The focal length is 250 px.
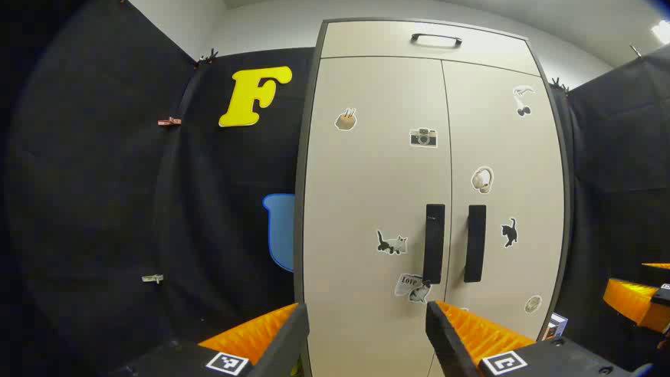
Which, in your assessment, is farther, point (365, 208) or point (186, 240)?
point (186, 240)

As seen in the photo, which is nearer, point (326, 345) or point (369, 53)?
point (326, 345)

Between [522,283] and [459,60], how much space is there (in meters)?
0.528

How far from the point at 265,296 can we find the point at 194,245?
1.161ft

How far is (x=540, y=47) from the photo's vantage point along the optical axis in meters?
0.784

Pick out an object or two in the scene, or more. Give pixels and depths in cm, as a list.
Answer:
- tall cream shoe cabinet [373, 202]: 40.5 cm
- black handle [436, 38]: 42.3 cm

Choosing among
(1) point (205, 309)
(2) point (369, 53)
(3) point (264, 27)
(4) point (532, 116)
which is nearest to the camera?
(4) point (532, 116)

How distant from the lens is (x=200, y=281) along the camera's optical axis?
2.705 feet

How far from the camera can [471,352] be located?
0.234ft

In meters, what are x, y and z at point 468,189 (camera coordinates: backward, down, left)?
(-0.375, 0.002, -0.223)

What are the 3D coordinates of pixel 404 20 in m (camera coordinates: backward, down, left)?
(-0.448, -0.462, -0.145)

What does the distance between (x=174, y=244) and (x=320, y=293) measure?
0.732 metres

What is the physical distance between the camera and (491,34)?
0.398 m

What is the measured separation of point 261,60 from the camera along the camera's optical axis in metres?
0.930

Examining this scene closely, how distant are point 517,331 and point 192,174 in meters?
1.120

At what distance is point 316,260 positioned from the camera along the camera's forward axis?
0.412 m

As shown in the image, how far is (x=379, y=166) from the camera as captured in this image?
1.346 ft

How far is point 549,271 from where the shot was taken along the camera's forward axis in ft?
1.035
